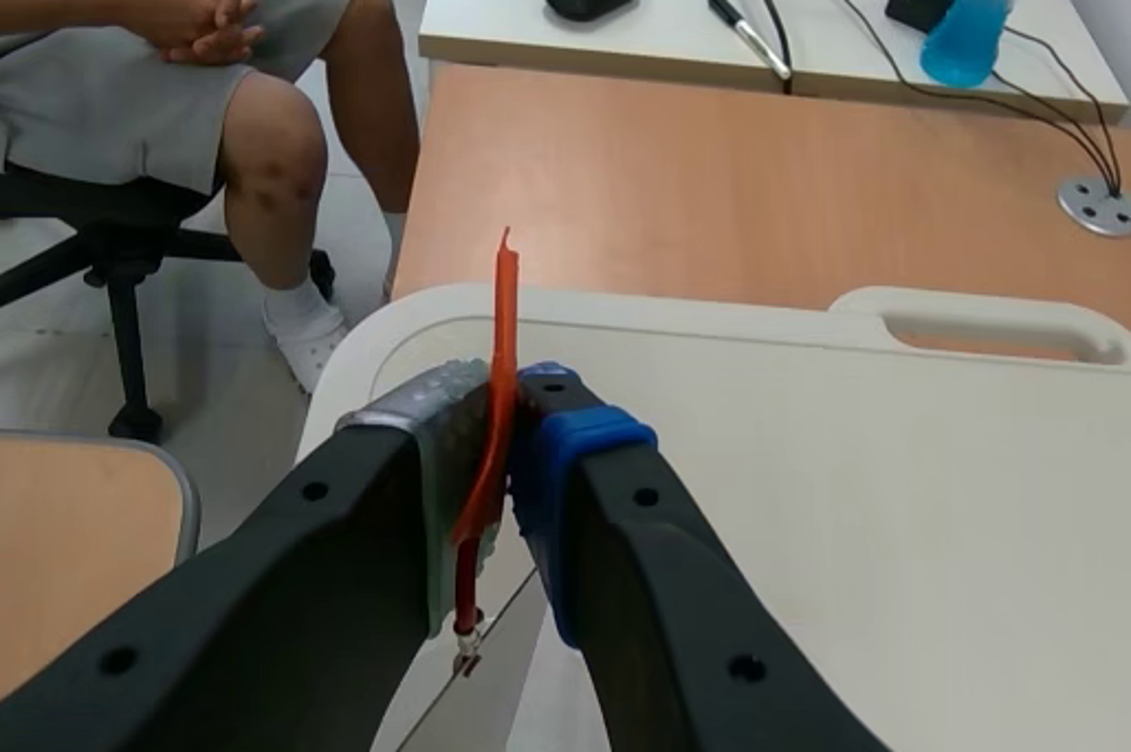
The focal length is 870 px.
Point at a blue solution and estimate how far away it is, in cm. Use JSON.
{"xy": [960, 51], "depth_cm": 79.5}
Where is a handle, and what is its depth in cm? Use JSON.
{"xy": [969, 317], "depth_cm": 36.6}
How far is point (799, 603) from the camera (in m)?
0.279
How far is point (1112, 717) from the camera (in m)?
0.266
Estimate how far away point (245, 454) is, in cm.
134.3
